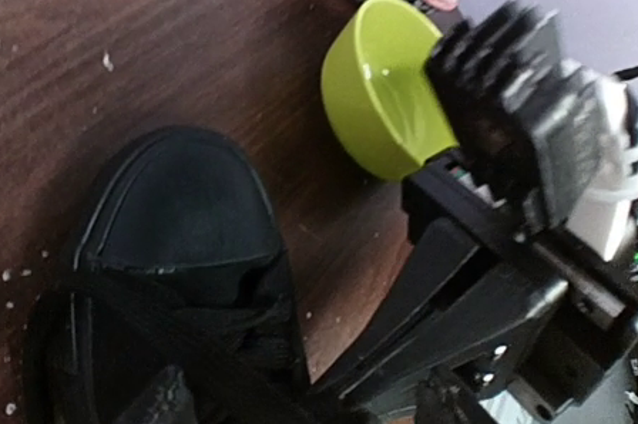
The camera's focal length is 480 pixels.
Which vertical line of a 3x3 composition grid lies closer to the black shoe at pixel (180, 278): left or right? left
Which direction, right or left, would you tug the black shoe to get it farther from the middle of the image? left
